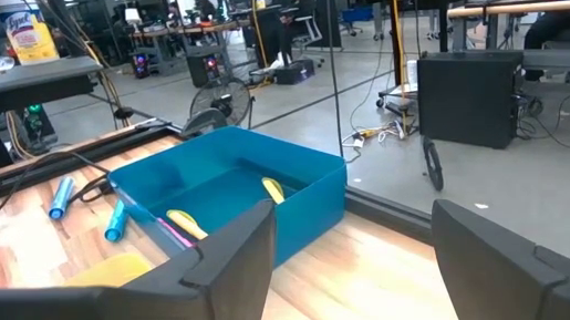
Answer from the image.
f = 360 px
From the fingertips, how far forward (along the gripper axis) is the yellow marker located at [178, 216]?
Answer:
27.9cm.
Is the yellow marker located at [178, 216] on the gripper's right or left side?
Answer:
Left.
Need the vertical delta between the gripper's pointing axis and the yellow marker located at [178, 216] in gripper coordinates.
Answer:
16.4cm down.
